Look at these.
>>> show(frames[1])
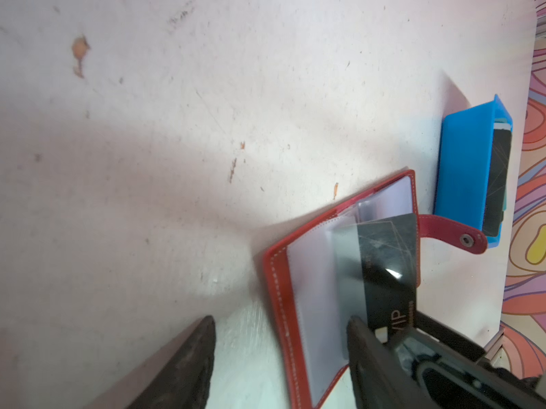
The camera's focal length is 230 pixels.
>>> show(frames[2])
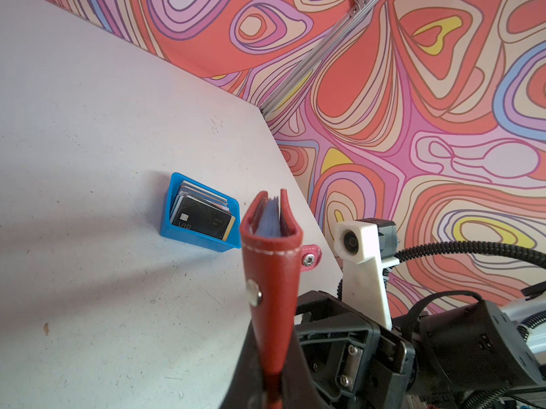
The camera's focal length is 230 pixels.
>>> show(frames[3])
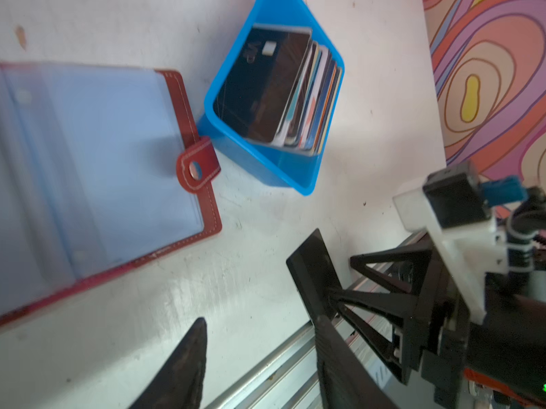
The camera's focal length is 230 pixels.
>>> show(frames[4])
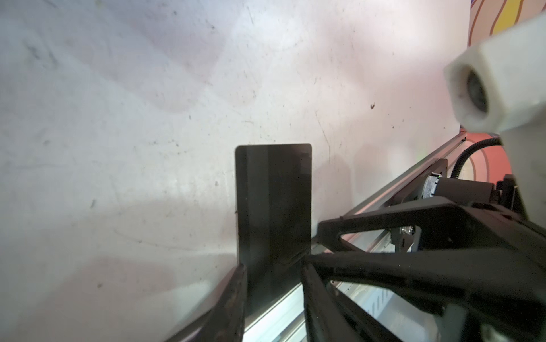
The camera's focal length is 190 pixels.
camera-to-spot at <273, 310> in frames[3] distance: 19.3 cm
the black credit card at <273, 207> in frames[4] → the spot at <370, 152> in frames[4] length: 11.2 cm
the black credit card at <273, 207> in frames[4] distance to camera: 10.7 cm
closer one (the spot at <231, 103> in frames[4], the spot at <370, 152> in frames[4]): the spot at <231, 103> in frames[4]
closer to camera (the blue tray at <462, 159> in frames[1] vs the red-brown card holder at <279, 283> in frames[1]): the red-brown card holder
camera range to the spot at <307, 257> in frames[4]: 9.8 cm
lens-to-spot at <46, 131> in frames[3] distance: 10.1 cm
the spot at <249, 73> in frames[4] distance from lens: 9.0 cm
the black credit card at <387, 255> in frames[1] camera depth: 12.7 cm
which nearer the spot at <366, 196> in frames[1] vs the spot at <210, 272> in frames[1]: the spot at <210, 272> in frames[1]
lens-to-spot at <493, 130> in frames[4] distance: 8.1 cm
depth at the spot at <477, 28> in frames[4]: 39.7 cm
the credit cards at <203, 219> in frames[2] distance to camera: 35.0 cm
